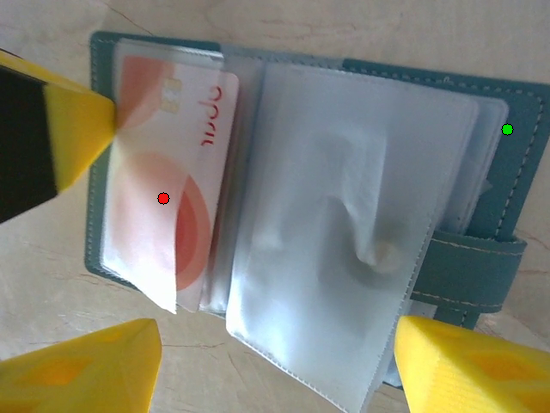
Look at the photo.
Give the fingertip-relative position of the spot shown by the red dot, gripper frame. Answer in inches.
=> The fingertips need to go 1.6 inches to the left, 0.8 inches up and 1.7 inches forward.
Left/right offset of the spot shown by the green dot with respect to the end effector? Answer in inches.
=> That's 2.5 inches to the right.
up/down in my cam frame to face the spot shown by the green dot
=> Up in the wrist-cam view.
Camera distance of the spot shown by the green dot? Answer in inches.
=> The depth is 3.6 inches.
